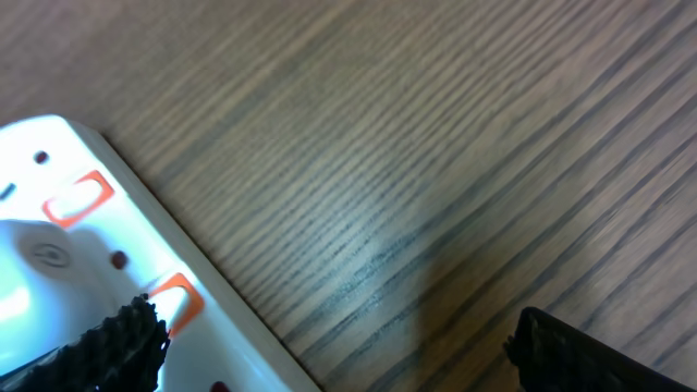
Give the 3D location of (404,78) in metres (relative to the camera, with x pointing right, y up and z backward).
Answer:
(0.023, 0.045, -0.139)

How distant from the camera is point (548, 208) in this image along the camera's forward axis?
11.9cm

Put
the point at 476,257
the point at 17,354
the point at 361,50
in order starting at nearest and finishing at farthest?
the point at 17,354 < the point at 476,257 < the point at 361,50

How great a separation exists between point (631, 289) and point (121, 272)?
6.38 inches

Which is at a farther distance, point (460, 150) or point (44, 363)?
point (460, 150)

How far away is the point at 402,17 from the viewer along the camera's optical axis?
0.476ft

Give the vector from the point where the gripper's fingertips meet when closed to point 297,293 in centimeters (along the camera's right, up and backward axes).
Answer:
(-1.7, -0.1, -3.3)

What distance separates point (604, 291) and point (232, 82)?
0.159 meters

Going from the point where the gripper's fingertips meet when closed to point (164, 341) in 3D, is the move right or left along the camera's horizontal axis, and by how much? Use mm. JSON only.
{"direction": "left", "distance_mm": 48}

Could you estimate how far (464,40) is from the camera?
0.138 metres

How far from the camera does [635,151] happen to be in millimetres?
118

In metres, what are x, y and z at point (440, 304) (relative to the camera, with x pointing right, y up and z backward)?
(0.032, -0.037, -0.118)

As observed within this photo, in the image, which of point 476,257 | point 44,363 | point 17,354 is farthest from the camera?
point 476,257

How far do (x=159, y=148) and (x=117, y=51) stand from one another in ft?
0.197

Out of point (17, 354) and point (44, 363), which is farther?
point (17, 354)

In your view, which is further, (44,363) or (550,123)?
(550,123)

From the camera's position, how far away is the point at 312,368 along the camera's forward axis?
120 millimetres

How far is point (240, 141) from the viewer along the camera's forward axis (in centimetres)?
14.6

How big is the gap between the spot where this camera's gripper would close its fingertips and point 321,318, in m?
0.032

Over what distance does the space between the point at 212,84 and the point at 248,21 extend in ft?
0.110

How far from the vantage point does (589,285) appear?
0.111m

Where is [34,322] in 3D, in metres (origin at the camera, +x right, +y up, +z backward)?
(-0.075, -0.031, -0.085)

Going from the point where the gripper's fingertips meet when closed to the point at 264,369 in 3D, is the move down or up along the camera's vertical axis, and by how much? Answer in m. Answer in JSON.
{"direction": "down", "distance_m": 0.017}

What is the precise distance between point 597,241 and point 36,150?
0.668ft

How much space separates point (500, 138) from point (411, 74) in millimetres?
42

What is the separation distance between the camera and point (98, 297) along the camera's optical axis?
0.100 metres

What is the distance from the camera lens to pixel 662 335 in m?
0.105
